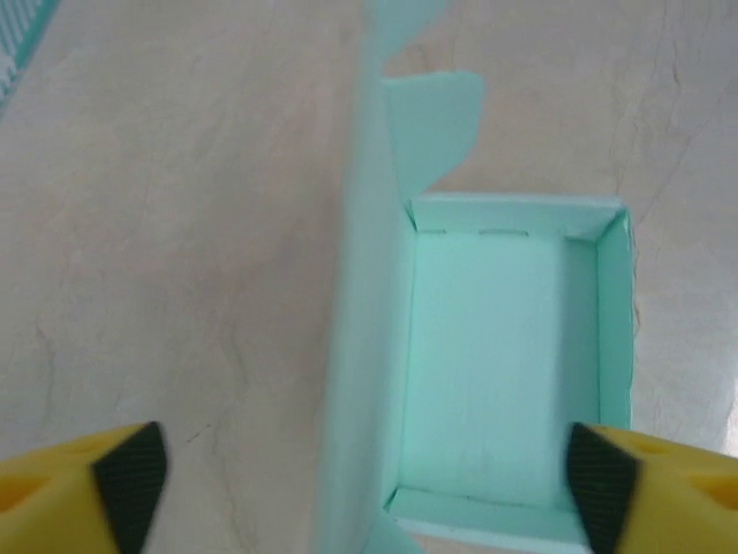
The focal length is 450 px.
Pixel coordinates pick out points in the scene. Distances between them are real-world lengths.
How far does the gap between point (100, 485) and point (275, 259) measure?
21.4cm

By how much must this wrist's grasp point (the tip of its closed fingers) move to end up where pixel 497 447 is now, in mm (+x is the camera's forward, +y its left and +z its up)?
(138, -68, -51)

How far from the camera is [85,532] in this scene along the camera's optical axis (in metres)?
0.069

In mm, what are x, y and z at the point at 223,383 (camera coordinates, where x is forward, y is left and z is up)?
(270, 83, -63)

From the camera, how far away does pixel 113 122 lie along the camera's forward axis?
0.331 metres

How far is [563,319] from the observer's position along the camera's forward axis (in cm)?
23.8

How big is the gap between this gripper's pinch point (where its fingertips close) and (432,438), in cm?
15.8

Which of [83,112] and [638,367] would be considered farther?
[83,112]

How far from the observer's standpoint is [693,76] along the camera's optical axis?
0.832 ft

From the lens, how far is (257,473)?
9.98 inches

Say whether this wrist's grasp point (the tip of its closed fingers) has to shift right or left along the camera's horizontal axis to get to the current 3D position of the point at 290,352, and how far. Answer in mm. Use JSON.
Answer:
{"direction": "left", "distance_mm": 43}

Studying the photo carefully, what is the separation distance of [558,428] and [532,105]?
184 mm

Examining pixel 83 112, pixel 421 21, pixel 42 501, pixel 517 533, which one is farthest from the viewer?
pixel 83 112

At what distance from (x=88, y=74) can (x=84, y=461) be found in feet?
1.225

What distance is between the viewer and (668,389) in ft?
0.729

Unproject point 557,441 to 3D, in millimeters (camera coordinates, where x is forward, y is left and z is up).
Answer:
(226, -98, -82)

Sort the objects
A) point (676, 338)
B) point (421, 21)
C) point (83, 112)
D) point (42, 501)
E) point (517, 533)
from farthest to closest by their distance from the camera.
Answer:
point (83, 112) → point (421, 21) → point (676, 338) → point (517, 533) → point (42, 501)

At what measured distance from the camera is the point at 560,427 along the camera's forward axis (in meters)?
0.227

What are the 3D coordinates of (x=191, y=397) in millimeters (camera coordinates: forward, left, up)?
(271, 103, -72)

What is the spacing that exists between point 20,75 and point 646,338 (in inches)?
19.16

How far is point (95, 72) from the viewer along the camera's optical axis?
34.7 centimetres

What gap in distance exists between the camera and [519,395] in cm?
23.4

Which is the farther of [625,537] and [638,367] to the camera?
[638,367]

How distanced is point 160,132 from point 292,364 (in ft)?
0.636

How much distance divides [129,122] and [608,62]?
0.322 meters

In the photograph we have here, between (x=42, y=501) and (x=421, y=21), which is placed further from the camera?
(x=421, y=21)

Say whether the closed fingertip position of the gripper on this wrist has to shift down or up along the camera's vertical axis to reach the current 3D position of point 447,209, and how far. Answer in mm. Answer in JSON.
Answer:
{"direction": "up", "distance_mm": 73}
